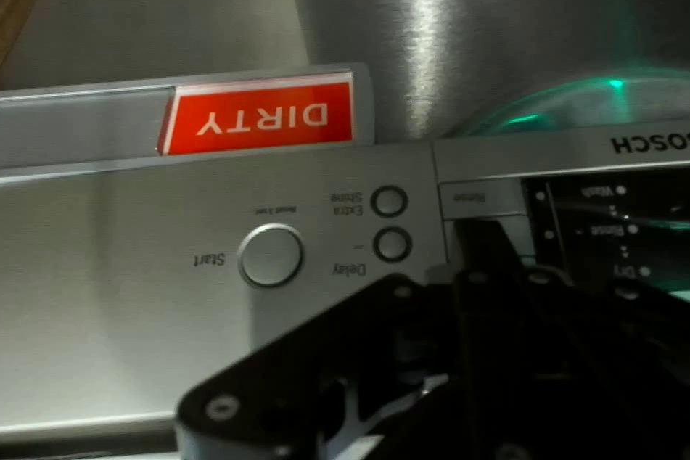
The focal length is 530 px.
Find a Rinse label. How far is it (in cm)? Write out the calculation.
Location: (483, 198)
Endpoints: (441, 201), (522, 195)
Size in the image = sqrt((522 - 441)^2 + (201 - 195)^2) = 81 px
Physical size: about 2.8 cm
Depth = focal length * physical size / size in the image = 530 * 2.8 / 81 = 18.3 cm
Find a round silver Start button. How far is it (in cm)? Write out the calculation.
Location: (271, 255)
Endpoints: (237, 255), (303, 255)
Size in the image = 303 - 237 = 66 px
Physical size: about 2.3 cm
Depth = focal length * physical size / size in the image = 530 * 2.3 / 66 = 18.5 cm
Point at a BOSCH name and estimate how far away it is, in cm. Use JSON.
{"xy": [662, 144], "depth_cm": 19.4}
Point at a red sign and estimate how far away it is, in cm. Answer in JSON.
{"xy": [263, 115], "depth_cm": 22.6}
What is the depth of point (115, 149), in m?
0.216
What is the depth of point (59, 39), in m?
0.269
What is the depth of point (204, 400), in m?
0.086
